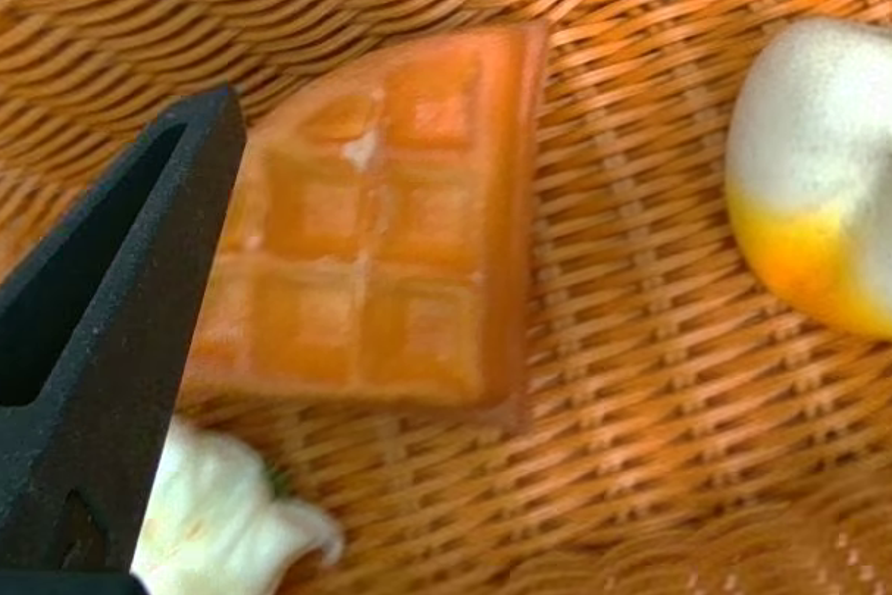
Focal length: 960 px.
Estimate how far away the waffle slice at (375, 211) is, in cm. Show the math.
True size: about 7.3 cm
Edge pixels: (354, 402), (395, 46)
Apparent size = sqrt((395 - 354)^2 + (402 - 46)^2) = 358 px
Depth = focal length * true size / apparent size = 960 * 7.3 / 358 = 19.6 cm
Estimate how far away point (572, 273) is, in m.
0.227
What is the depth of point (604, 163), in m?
0.229
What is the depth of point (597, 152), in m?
0.228
